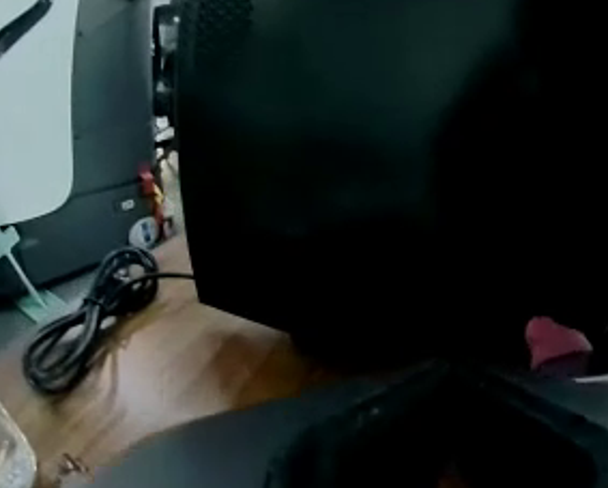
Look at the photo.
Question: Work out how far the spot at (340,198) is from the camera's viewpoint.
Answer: Somewhere near 23.0 centimetres.

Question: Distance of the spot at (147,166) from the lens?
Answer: 129.8 centimetres from the camera.

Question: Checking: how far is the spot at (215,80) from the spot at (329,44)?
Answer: approx 9.1 centimetres

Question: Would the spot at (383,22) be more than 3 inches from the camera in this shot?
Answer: yes

